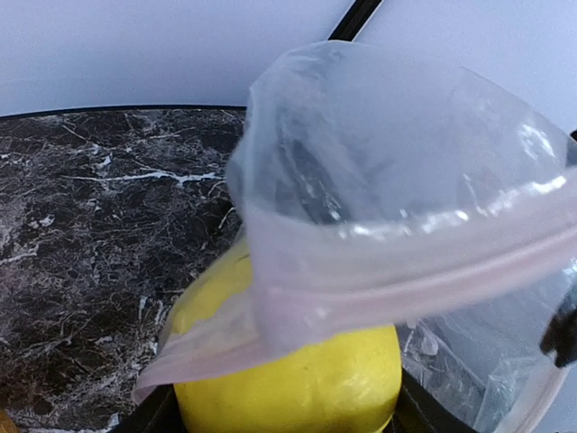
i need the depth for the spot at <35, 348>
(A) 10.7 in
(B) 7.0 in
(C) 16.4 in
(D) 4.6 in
B
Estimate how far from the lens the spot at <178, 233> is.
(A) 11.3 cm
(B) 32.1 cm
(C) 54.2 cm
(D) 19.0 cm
B
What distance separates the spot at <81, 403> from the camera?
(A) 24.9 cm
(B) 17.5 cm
B
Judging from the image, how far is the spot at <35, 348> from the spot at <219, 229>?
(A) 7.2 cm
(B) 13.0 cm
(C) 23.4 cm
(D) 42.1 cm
C
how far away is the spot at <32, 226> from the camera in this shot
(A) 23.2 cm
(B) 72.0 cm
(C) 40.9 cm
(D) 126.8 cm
A
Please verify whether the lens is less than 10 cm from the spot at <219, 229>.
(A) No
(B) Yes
A
